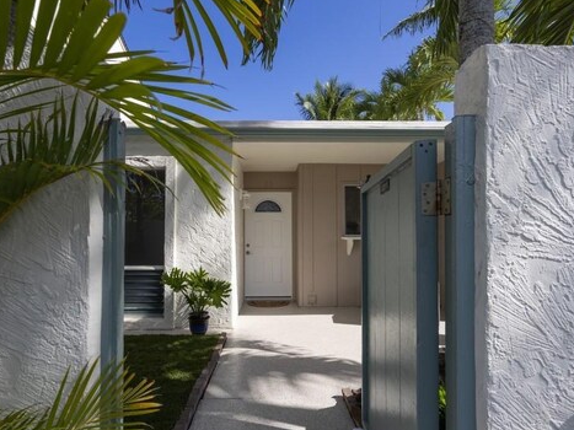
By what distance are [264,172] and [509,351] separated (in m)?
7.55

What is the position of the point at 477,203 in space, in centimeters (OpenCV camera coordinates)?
(60, -4, 135)

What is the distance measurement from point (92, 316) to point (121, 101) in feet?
2.95

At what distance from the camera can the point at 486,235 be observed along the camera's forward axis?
1.32 metres

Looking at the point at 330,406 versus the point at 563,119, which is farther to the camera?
the point at 330,406

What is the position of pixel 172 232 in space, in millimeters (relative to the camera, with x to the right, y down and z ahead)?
(-1680, 265, 5992)

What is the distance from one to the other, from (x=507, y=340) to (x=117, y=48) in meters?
6.91

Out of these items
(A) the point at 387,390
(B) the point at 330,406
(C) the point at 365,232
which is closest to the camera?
(A) the point at 387,390

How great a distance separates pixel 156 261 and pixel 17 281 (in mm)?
4744

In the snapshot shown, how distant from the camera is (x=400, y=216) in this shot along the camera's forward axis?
1.87m

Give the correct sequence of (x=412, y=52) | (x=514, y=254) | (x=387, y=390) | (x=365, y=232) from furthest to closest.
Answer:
(x=412, y=52) → (x=365, y=232) → (x=387, y=390) → (x=514, y=254)

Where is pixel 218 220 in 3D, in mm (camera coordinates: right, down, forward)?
(-1023, 86, 6080)

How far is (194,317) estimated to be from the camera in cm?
555

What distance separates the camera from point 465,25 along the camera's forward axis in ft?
9.14

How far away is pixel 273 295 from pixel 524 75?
774 cm

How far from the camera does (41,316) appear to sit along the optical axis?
4.88ft

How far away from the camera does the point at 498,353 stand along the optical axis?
1311 millimetres

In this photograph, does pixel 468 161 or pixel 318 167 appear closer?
pixel 468 161

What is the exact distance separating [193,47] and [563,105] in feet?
4.04

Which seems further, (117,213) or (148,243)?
(148,243)

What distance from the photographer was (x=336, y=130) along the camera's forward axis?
579 centimetres

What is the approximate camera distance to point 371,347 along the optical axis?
8.79ft

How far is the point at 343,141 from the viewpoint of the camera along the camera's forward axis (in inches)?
233
